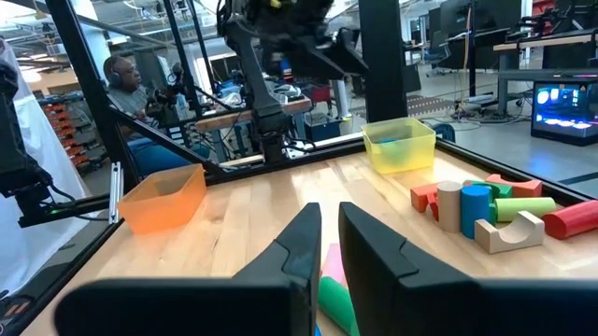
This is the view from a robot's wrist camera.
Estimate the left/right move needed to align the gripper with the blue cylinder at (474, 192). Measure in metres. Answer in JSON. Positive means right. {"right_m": 0.198}
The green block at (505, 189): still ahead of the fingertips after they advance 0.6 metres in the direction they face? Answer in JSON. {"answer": false}
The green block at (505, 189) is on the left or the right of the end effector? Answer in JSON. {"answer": "right"}
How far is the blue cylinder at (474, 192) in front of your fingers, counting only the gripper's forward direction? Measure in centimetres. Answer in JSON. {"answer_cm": 23.3}
